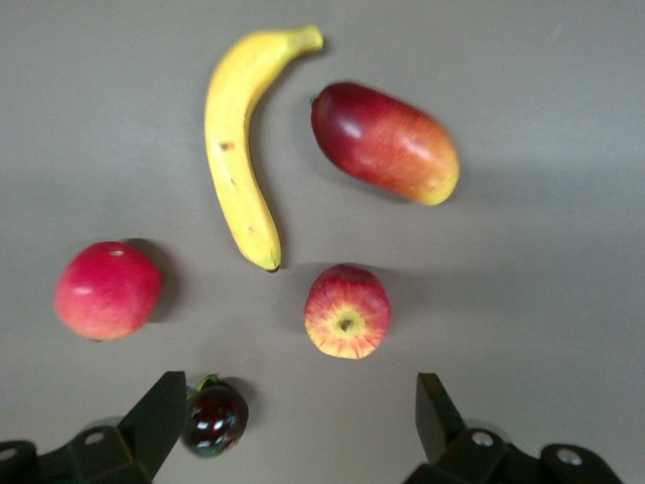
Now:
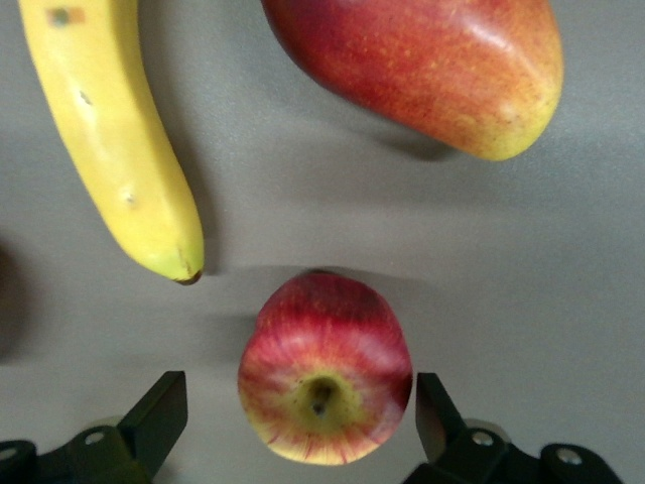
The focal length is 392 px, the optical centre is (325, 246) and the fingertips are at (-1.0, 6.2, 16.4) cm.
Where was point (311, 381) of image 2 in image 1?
[340, 314]
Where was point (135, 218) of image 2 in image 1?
[251, 237]
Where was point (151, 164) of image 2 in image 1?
[259, 211]
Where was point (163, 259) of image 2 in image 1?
[263, 258]
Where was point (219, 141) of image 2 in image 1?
[289, 196]
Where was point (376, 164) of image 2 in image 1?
[372, 207]
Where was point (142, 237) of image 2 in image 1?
[254, 246]
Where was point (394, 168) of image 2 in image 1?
[381, 209]
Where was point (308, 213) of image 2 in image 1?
[336, 233]
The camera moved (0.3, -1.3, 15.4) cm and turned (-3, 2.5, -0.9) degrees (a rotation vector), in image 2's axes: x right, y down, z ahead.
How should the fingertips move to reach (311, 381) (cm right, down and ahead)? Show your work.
Match in image 1: (340, 314)
Lens distortion: small
Without the rotation = (340, 314) rotated by (3, -2.5, 0.9) degrees = (322, 293)
Shift in y = 293 − 381 = -88 px
Pixels from centre = 293 − 246 = 47 px
Depth = (focal length × move down − pixels from centre × move ahead) / shift = (392 × (-1.3) − 47 × 15.4) / (-88) = (-509.6 − 723.8) / (-88) = -1233.4 / (-88) = 14.0 cm
Right of the camera = (x − centre x) × depth / focal length = (311 − 325) × 14.0 / 392 = -0.5 cm
Down from the camera = (y − centre y) × depth / focal length = (381 − 246) × 14.0 / 392 = 4.8 cm
Offset = (right, down, depth) − fingertips = (-0.5, 4.8, 14.0) − (-1.0, 6.2, 16.4) = (0.5, -1.4, -2.4) cm
Would closing now pinch that exact spot? maybe
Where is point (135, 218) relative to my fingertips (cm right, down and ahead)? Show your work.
Match in image 1: (251, 237)
Lens distortion: small
Without the rotation = (251, 237) rotated by (3, -2.5, 0.9) degrees = (233, 215)
Shift in x = 233 − 135 = 98 px
Pixels from centre = 233 − 325 = -92 px
Depth = (focal length × move right − pixels from centre × move ahead) / shift = (392 × 0.3 − (-92) × 15.4) / 98 = (117.6 − (-1416.8)) / 98 = 1534.4 / 98 = 15.7 cm
Right of the camera = (x − centre x) × depth / focal length = (135 − 325) × 15.7 / 392 = -7.6 cm
Down from the camera = (y − centre y) × depth / focal length = (218 − 246) × 15.7 / 392 = -1.1 cm
Offset = (right, down, depth) − fingertips = (-7.6, -1.1, 15.7) − (-1.0, 6.2, 16.4) = (-6.6, -7.3, -0.7) cm
Would closing now pinch that exact spot? no
